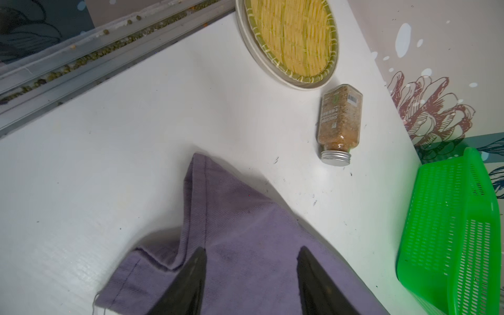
- Work out the vector from the gripper's fingertips to the toppled spice jar, giving x, y, z in cm along the camera axes x forward, y right, z up.
= (17.6, 14.0, 12.7)
